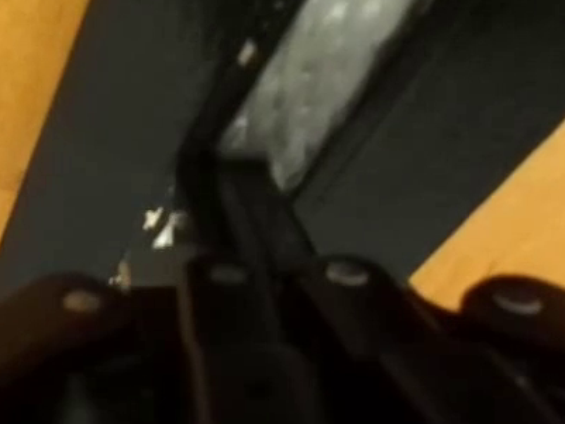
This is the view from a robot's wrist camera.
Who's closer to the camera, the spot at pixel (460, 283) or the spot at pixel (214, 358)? The spot at pixel (214, 358).
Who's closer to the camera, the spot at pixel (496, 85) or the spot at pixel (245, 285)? The spot at pixel (245, 285).
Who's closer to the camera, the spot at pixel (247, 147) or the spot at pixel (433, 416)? The spot at pixel (433, 416).
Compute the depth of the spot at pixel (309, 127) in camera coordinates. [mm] Around 162 millimeters.
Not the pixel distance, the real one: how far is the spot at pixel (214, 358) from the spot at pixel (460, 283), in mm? Around 189 millimeters.
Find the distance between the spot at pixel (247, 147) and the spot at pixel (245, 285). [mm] Around 42 millimeters.
